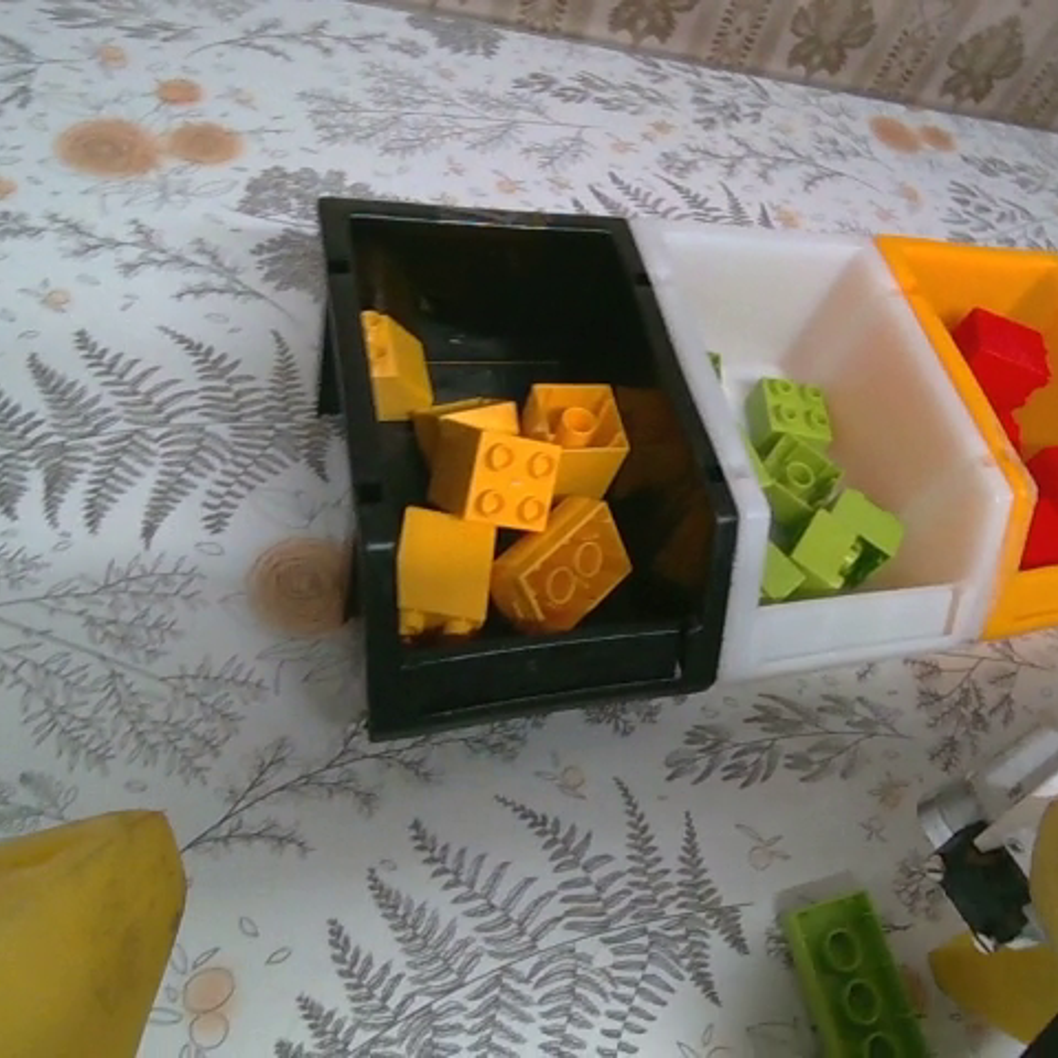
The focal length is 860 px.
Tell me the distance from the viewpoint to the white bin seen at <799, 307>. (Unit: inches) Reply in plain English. Looking through the camera, the white bin seen at <799, 307> is about 15.7 inches away.
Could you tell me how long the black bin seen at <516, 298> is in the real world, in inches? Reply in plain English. The span of the black bin seen at <516, 298> along its longest direction is 7.1 inches.
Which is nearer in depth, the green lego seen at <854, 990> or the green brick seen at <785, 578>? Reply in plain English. Comparing the green lego seen at <854, 990> with the green brick seen at <785, 578>, the nearer to the camera is the green lego.
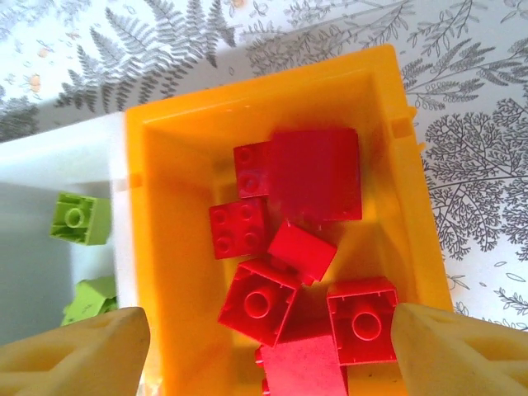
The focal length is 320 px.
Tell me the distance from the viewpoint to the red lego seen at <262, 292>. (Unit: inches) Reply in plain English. Looking through the camera, the red lego seen at <262, 292> is about 6.1 inches away.
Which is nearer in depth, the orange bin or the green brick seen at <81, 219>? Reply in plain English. Comparing the orange bin with the green brick seen at <81, 219>, the nearer to the camera is the orange bin.
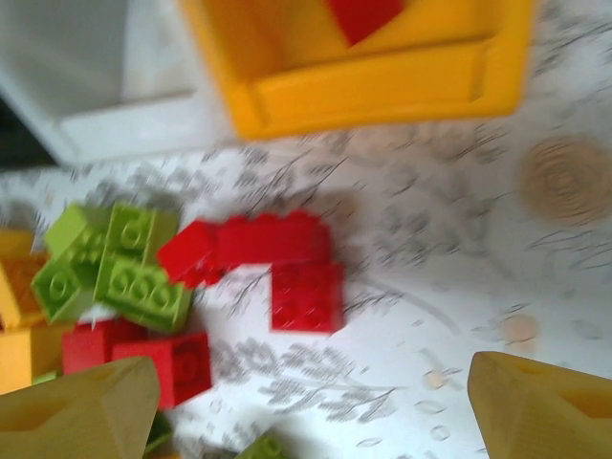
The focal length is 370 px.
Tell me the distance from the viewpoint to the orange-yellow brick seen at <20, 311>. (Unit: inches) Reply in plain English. Looking through the camera, the orange-yellow brick seen at <20, 311> is about 8.6 inches away.
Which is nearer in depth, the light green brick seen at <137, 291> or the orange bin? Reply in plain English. Comparing the light green brick seen at <137, 291> with the orange bin, the nearer to the camera is the orange bin.
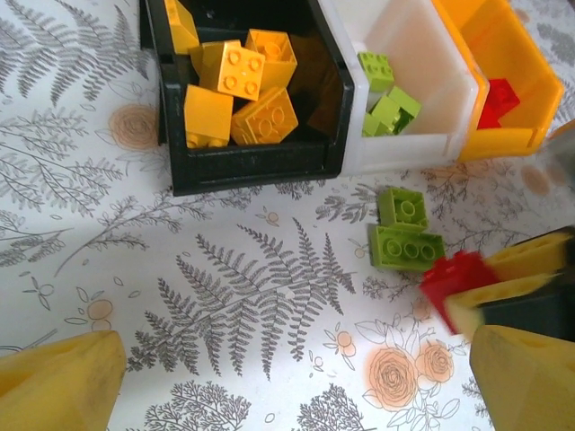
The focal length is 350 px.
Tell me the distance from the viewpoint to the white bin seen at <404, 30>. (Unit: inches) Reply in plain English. Looking through the camera, the white bin seen at <404, 30> is about 13.0 inches away.
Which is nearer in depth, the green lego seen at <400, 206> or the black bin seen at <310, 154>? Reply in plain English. Comparing the green lego seen at <400, 206> with the black bin seen at <310, 154>, the nearer to the camera is the black bin.
